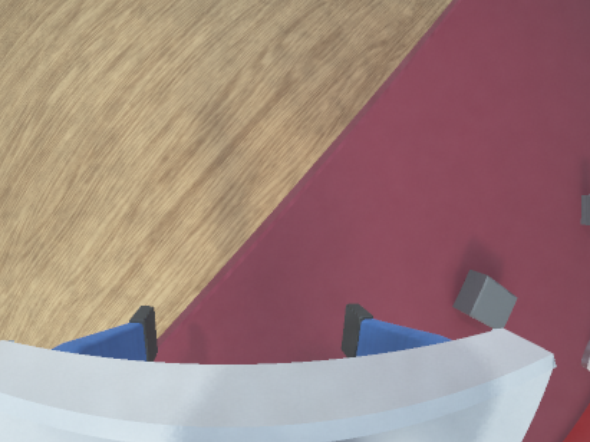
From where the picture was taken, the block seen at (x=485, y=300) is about 20.0cm away.
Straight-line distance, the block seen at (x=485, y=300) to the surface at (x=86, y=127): 107.3cm.
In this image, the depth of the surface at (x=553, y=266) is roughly 25.6cm.
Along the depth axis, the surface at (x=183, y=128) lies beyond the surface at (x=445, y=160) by 68.1cm.
